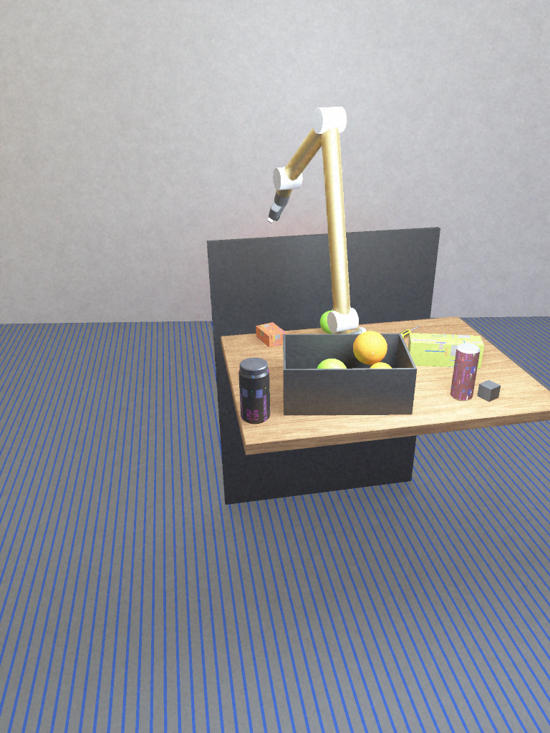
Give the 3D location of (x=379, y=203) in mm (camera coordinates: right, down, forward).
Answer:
(672, -1051, 3712)

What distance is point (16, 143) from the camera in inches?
139.71

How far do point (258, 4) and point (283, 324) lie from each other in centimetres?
222.7

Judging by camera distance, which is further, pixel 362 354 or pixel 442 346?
pixel 442 346

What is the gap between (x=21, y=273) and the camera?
3.924 m

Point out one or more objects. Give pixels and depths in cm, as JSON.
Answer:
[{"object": "block", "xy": [488, 390], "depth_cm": 137.9}]

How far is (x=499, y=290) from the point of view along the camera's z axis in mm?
3978

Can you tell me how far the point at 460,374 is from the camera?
1363 millimetres

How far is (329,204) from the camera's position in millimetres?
1437

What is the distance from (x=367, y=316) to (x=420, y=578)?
3.048 feet

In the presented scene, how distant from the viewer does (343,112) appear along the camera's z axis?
138.2 cm

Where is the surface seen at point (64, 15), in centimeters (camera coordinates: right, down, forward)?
(-118.4, -197.8, 324.1)

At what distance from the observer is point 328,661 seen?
1707mm

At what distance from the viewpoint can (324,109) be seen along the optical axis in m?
1.371

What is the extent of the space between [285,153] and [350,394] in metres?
2.649

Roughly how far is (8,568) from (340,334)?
4.901 ft

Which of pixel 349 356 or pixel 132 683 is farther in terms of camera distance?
pixel 132 683
